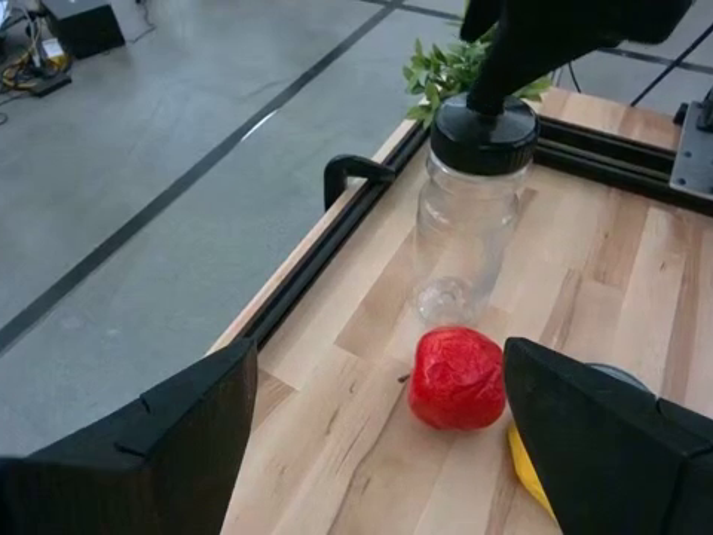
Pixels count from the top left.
left or right from the jaws to the red round fruit = right
Wrist camera up/down from the gripper axis toward the red round fruit = down
the red round fruit depth along approach from the jaw tips = 0.193 m
